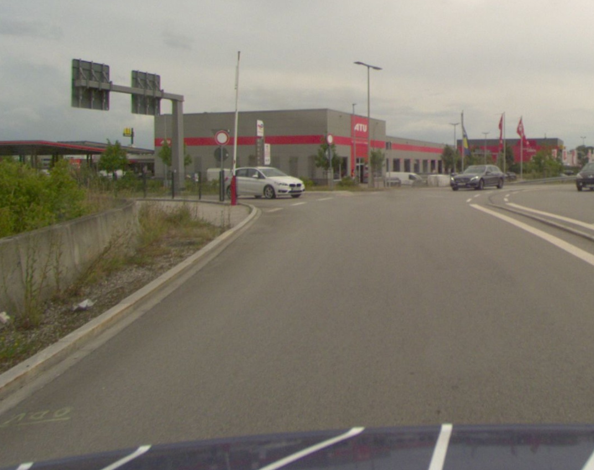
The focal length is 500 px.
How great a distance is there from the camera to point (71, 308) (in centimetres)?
635

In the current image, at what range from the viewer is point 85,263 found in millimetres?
7642

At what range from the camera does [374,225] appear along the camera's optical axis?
12.7m

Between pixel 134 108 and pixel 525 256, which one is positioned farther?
pixel 134 108

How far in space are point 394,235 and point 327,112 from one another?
50267 mm

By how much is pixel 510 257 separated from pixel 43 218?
6.68 metres

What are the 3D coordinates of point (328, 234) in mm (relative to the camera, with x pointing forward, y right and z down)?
(11640, 783, -19)

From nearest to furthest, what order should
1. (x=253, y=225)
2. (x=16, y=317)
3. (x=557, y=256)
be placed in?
1. (x=16, y=317)
2. (x=557, y=256)
3. (x=253, y=225)

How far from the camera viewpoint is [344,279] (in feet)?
23.8

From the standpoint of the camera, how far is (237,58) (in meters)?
19.8

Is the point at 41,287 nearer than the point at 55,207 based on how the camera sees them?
Yes

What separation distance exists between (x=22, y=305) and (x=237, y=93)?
1563cm

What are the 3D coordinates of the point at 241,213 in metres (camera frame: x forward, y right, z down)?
(17.68, -1.55, -0.73)

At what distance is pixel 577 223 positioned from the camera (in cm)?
1096

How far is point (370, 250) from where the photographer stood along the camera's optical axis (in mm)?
9210

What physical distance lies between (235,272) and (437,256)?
3.20 m

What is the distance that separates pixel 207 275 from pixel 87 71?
105 feet

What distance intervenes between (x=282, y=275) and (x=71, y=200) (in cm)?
346

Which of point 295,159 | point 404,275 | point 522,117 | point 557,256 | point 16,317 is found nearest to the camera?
point 16,317

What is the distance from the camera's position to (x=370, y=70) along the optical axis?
31474mm

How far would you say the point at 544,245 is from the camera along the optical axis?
8.51 metres

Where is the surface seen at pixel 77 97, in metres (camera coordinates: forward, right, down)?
(35.92, -12.83, -8.75)

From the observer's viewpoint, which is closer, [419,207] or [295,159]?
[419,207]
